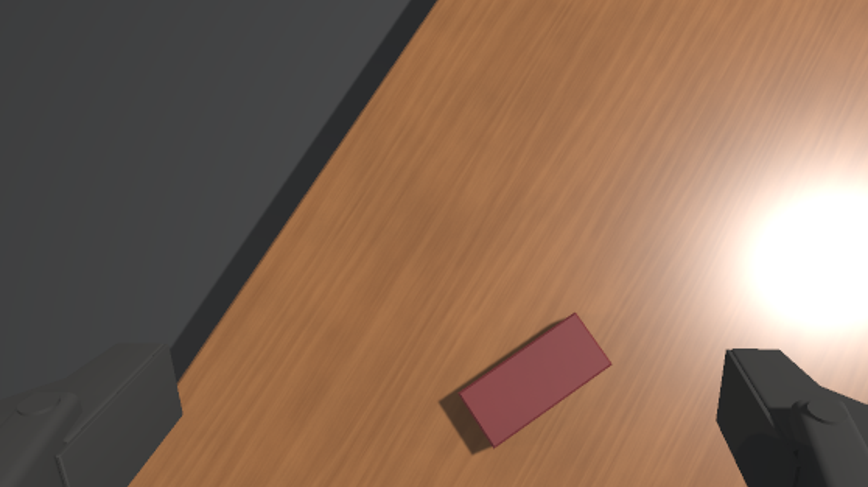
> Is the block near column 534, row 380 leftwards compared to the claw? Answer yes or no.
no
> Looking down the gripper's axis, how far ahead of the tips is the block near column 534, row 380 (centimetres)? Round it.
It's 19 centimetres.
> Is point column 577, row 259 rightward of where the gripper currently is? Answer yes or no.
yes
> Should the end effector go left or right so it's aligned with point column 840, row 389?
Pretty sure it's right.
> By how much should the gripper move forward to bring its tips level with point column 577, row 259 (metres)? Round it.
Looks like 0.25 metres.
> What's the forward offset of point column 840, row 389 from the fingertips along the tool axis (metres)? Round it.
Roughly 0.21 metres.
